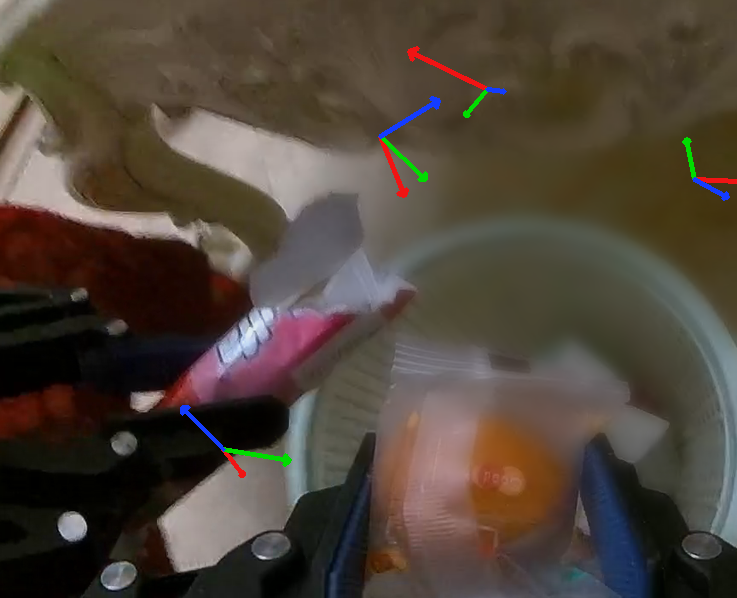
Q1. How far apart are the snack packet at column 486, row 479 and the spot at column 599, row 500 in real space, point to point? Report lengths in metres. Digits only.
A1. 0.022

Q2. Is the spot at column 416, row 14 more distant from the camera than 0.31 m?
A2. Nope

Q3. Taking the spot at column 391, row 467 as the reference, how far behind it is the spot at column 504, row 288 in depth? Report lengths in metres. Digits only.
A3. 0.200

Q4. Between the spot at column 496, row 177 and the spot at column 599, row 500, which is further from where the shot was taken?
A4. spot at column 496, row 177

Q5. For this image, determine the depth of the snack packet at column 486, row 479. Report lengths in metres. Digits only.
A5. 0.095

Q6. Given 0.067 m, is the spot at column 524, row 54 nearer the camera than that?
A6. Nope

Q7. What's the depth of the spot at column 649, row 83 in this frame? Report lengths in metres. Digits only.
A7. 0.152

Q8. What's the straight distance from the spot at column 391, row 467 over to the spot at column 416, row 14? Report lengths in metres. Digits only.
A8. 0.139

